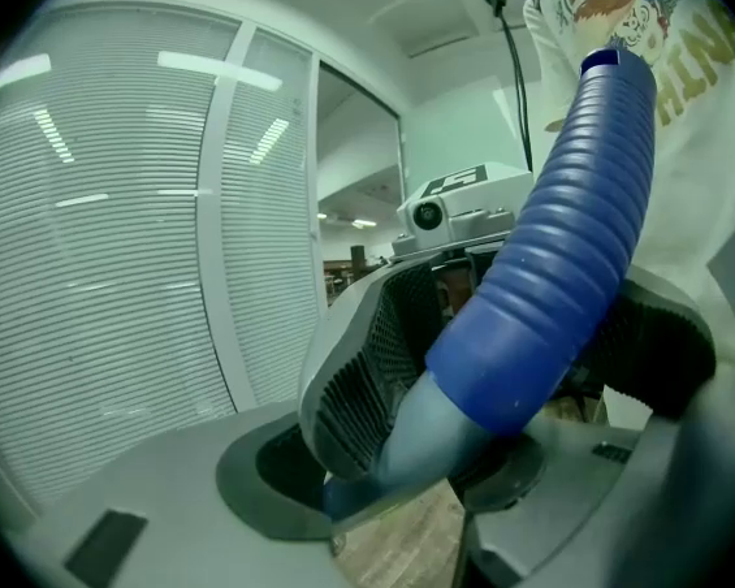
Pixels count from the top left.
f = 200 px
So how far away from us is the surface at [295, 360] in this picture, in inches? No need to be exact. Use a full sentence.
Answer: From the lens, the surface at [295, 360] is about 37 in away.
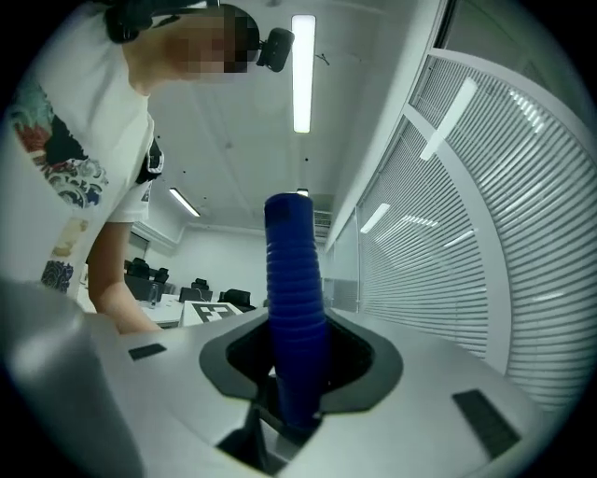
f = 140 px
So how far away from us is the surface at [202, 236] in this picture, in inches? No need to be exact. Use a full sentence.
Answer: From the lens, the surface at [202, 236] is about 183 in away.
